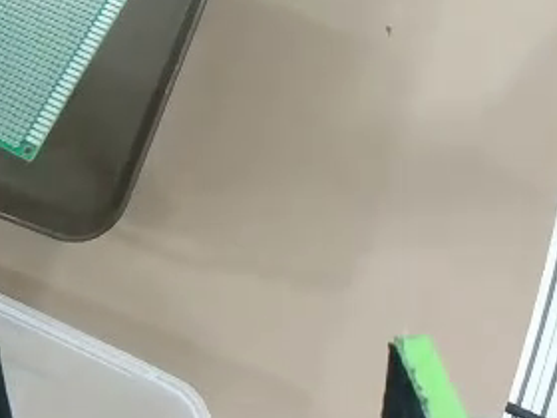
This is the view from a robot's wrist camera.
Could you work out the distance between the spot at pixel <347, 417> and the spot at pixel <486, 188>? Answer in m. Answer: Around 0.219 metres
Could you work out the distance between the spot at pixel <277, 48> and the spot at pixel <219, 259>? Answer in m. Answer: Around 0.193 metres
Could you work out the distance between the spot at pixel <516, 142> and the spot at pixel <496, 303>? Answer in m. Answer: Around 0.141 metres
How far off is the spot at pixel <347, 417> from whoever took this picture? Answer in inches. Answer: Around 21.4 inches
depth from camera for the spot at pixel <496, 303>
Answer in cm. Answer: Around 56.6 centimetres
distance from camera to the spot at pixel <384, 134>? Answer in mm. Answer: Around 601 millimetres
